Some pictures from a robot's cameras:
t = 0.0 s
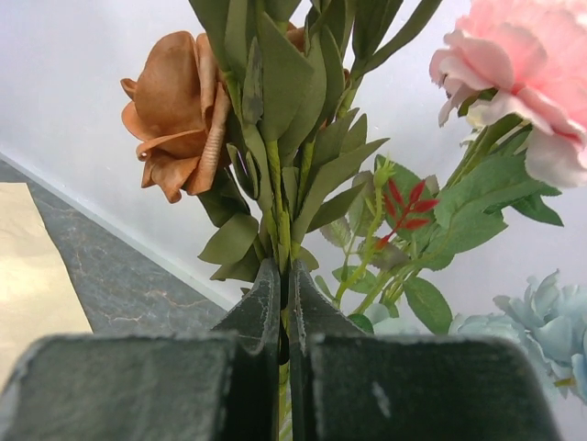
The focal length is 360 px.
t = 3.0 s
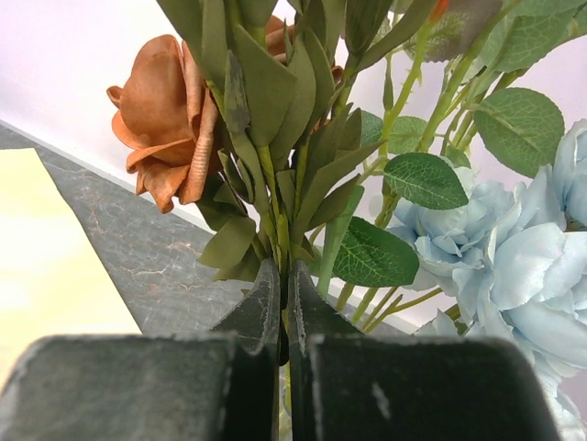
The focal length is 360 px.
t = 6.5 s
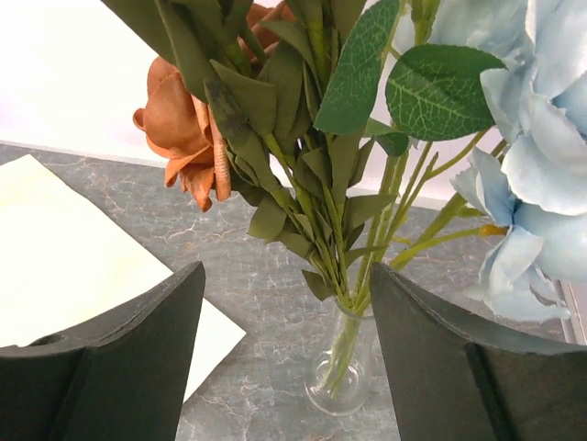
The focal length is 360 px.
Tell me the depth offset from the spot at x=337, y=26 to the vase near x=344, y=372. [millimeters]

about 222 mm

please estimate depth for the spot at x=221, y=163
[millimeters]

about 117 mm

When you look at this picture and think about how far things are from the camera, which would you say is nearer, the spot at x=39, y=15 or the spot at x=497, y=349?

the spot at x=497, y=349

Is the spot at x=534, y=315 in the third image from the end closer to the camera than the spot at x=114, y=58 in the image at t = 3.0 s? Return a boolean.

true

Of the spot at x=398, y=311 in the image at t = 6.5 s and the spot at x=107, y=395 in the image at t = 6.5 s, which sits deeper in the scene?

the spot at x=398, y=311 in the image at t = 6.5 s

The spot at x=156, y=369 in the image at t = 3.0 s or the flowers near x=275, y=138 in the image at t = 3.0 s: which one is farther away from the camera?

the flowers near x=275, y=138 in the image at t = 3.0 s

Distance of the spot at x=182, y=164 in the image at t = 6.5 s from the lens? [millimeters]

about 121 mm

